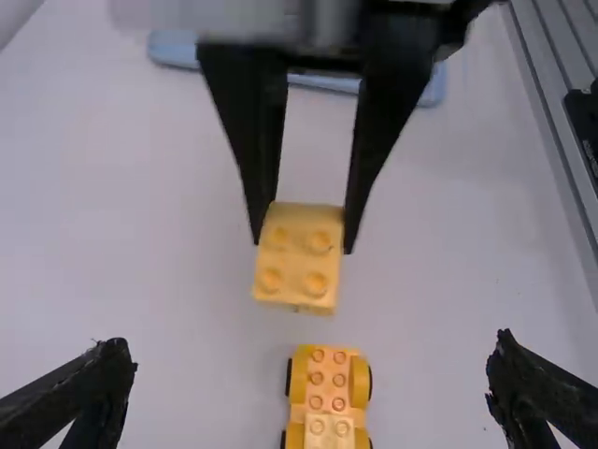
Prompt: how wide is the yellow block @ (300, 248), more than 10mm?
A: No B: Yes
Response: B: Yes

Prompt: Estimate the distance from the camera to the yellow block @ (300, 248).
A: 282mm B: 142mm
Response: B: 142mm

